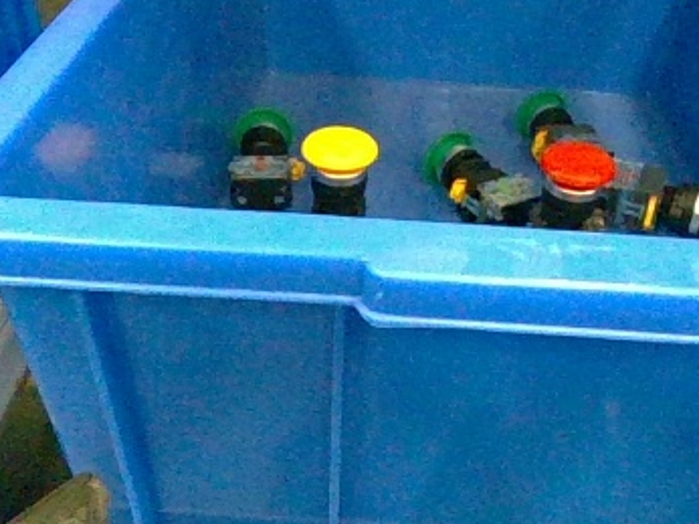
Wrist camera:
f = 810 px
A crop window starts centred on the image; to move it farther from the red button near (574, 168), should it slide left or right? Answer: left
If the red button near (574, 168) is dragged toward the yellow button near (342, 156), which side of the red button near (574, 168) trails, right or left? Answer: right
